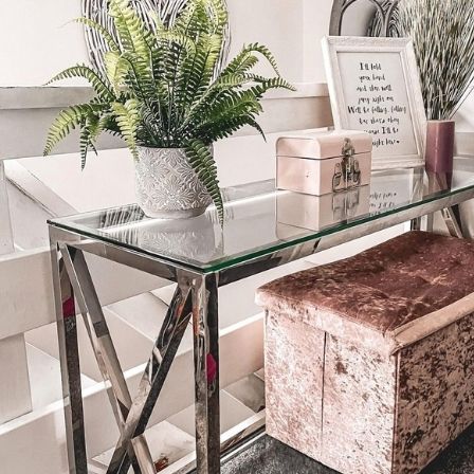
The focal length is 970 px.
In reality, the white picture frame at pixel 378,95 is 0.24 meters wide.
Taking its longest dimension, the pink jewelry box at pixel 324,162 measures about 0.21 meters.
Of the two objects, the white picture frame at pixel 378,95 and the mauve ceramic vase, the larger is the white picture frame.
